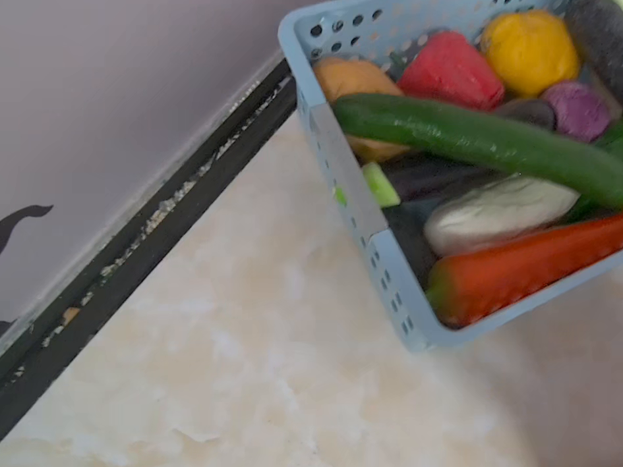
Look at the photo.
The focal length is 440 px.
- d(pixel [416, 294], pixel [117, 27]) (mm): 223
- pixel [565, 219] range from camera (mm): 286
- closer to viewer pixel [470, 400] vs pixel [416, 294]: pixel [416, 294]
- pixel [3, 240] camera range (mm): 291
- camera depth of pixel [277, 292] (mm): 299
